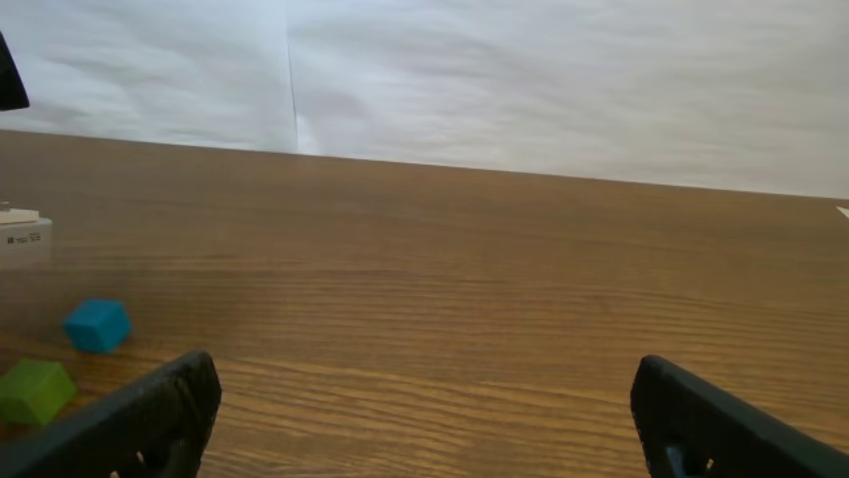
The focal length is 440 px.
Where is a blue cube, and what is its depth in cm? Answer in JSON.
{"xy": [97, 325], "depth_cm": 30.5}
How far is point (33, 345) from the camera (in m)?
0.32
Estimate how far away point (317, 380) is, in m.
0.30
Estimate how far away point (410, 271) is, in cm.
41.6
